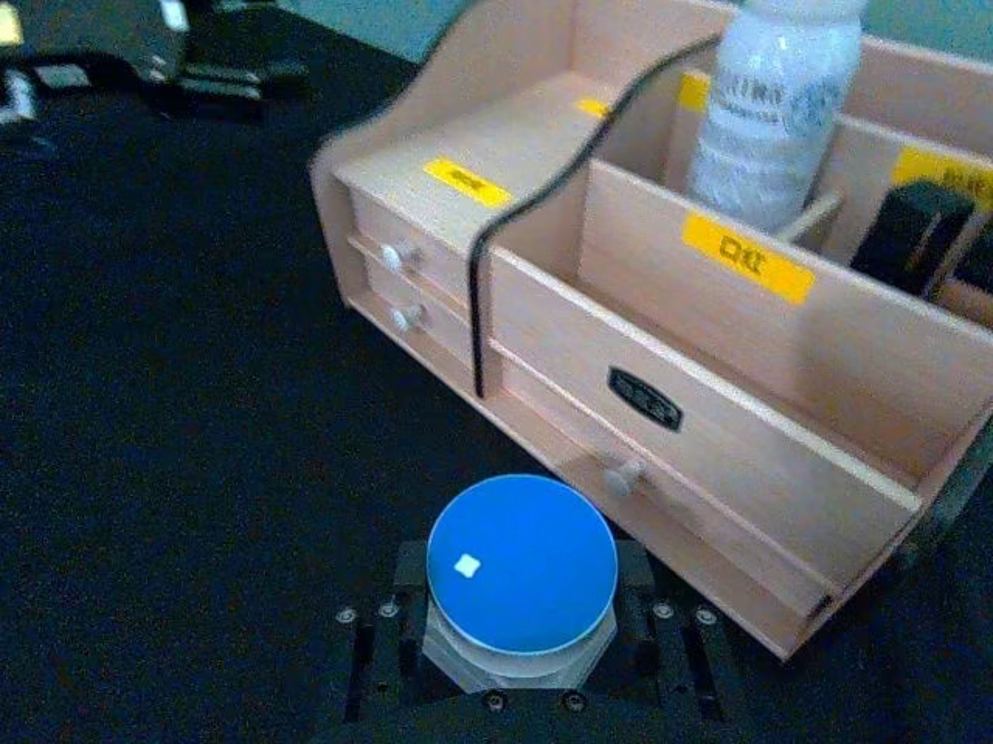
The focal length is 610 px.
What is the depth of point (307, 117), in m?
0.526
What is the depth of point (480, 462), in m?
0.273
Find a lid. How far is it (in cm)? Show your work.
Pixel: (522, 554)
Opposite edges: (427, 565), (616, 565)
Apparent size = 616 - 427 = 189 px
Real size ~ 4.7 cm
Distance from the camera = focal length * real size / apparent size = 610 * 4.7 / 189 = 15.2 cm
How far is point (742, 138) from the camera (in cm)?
20.7
